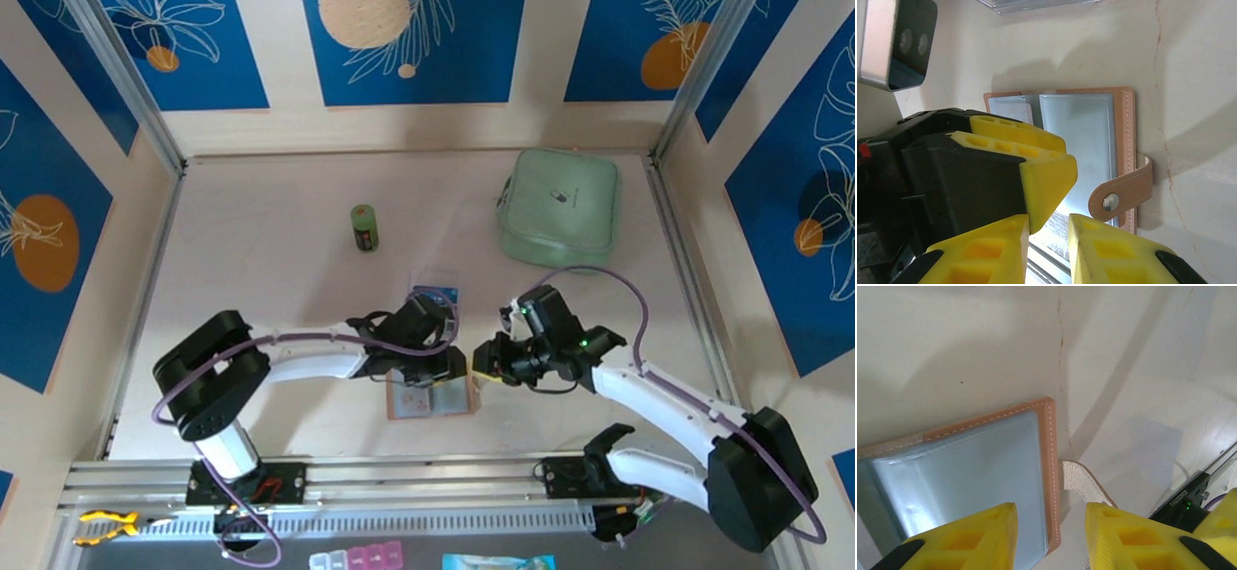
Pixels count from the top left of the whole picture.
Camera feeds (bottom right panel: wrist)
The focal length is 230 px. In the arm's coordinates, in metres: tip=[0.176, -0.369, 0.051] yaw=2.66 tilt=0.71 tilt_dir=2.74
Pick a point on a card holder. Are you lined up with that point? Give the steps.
Card holder: pixel (970, 457)
Going straight down, the gripper lands at: (1020, 489)
Error right in the picture ≈ -0.021 m
Error up in the picture ≈ 0.025 m
Picture right, in the arm's axes = (cos(yaw), sin(yaw)) = (cos(2.66), sin(2.66)) = (-0.886, 0.463)
Picture up, in the arm's axes = (-sin(yaw), cos(yaw)) = (-0.463, -0.886)
Move = error right · picture right + error up · picture up = -0.021 · (-0.886, 0.463) + 0.025 · (-0.463, -0.886) = (0.007, -0.032) m
Target = tip + move = (0.176, -0.369) + (0.007, -0.032) = (0.183, -0.401) m
Distance to move = √(0.007² + (-0.032)²) = 0.033 m
Lined up (within 0.02 m)? 0.033 ≥ 0.02, so no
